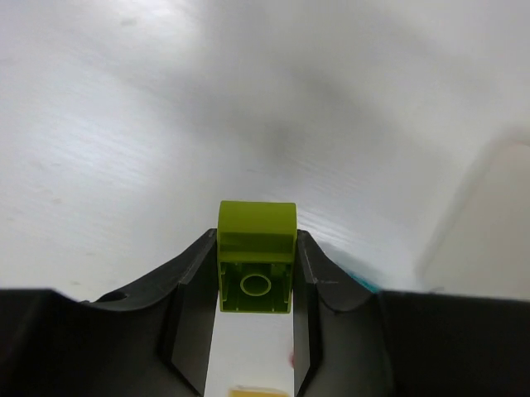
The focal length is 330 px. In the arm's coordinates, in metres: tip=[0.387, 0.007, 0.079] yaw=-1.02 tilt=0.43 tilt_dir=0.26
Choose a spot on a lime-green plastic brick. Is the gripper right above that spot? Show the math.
Lime-green plastic brick: at (257, 231)
Going straight down, the gripper lands at: (251, 237)
Offset right in the image ≈ 0.001 m
Offset up in the image ≈ 0.013 m
Image right, in the arm's axes = (cos(yaw), sin(yaw)) = (cos(-1.02), sin(-1.02)) = (0.523, -0.852)
Image up, in the arm's axes = (-sin(yaw), cos(yaw)) = (0.852, 0.523)
Move = offset right · image right + offset up · image up = 0.001 · (0.523, -0.852) + 0.013 · (0.852, 0.523) = (0.012, 0.006) m
Target = tip + move = (0.387, 0.007) + (0.012, 0.006) = (0.399, 0.013) m
Length of the move = √(0.012² + 0.006²) = 0.013 m
Lined up (within 0.02 m)? 0.013 < 0.02, so yes
